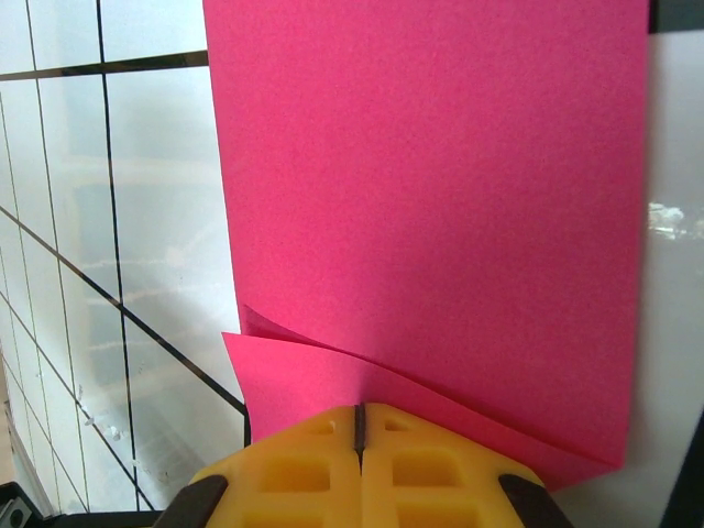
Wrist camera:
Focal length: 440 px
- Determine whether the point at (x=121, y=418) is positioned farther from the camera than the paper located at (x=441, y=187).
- Yes
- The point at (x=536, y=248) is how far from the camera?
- 2.5 inches
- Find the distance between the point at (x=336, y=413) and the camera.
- 3.3 inches
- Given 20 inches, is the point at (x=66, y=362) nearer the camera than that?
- Yes
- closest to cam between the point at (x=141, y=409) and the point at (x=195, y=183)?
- The point at (x=195, y=183)
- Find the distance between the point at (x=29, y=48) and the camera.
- 9.1 inches
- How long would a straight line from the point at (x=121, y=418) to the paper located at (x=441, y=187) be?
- 8.8 inches
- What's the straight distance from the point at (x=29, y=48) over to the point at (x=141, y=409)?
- 7.9 inches
